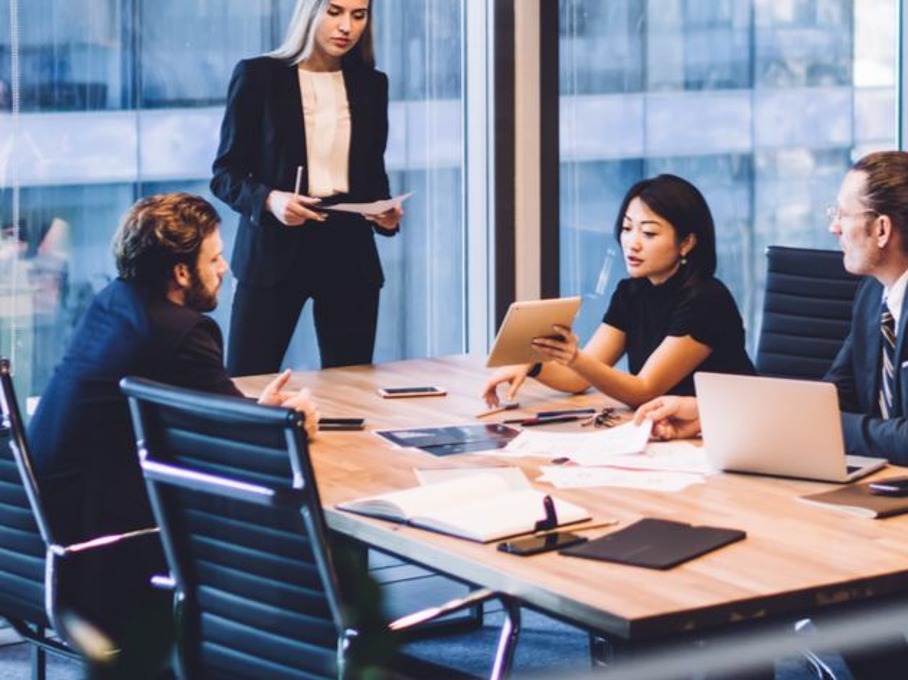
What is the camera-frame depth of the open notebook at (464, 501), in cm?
294.9
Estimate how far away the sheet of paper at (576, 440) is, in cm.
346.1
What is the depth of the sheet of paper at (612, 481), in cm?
319.9
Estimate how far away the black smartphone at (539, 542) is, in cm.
277.0
